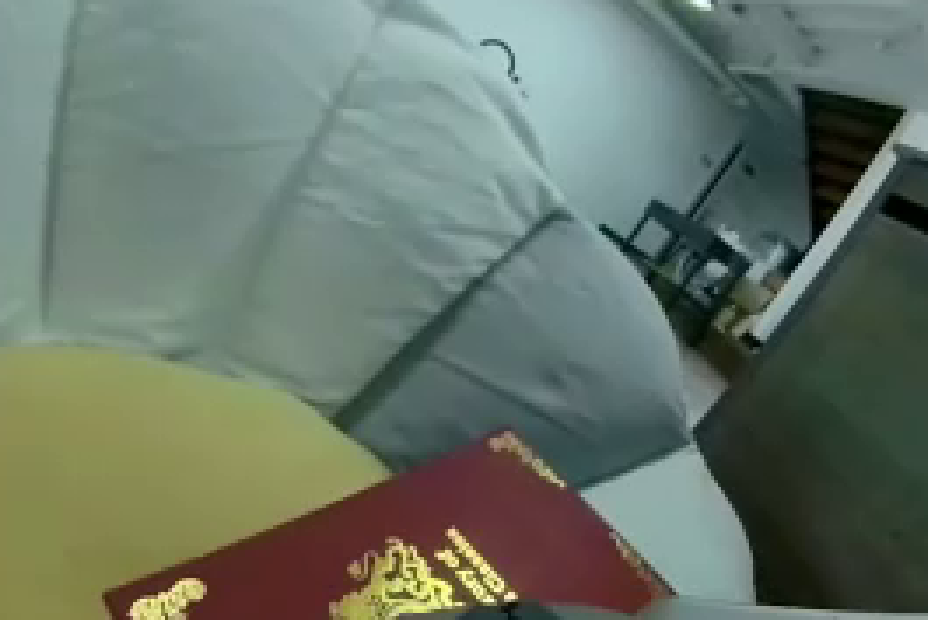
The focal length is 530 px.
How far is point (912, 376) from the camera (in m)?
0.47
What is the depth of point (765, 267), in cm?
447.2
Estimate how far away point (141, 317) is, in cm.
31.2
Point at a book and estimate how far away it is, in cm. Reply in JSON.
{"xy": [407, 576], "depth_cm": 22.7}
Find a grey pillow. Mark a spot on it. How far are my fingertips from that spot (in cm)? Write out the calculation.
Where the fingertips would meet: at (543, 580), depth ≈ 11.0 cm
Grey pillow: at (513, 366), depth ≈ 41.6 cm
Forward = object depth - fingertip depth = 41.6 - 11.0 = 30.6 cm
Right of the fingertips ≈ -0.3 cm
Down from the fingertips ≈ -3.1 cm
Straight-line distance = √(forward² + right² + down²) = √(30.6² + (-0.3)² + (-3.1)²) = 30.8 cm
